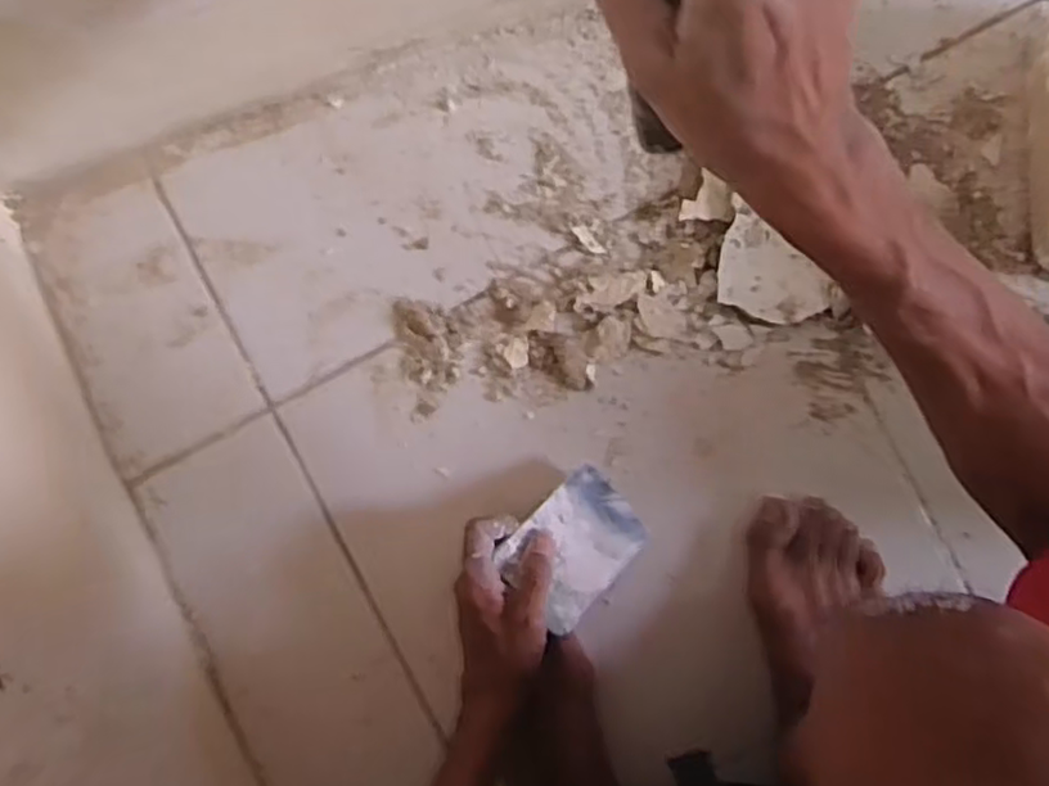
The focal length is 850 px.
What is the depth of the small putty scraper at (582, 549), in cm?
61.6
